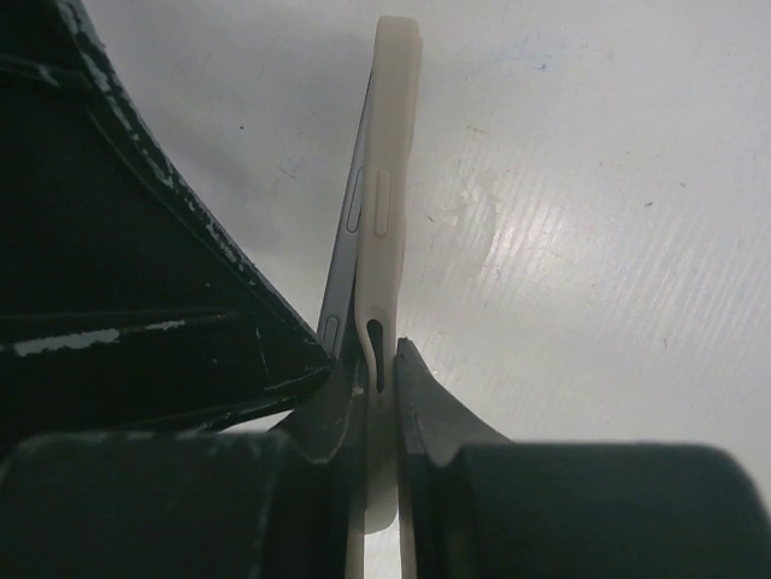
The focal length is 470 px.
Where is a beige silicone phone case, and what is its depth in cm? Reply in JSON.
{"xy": [398, 39], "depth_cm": 11.6}
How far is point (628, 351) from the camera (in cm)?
22.8
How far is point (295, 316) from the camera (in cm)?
10.5
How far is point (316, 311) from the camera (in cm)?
22.8
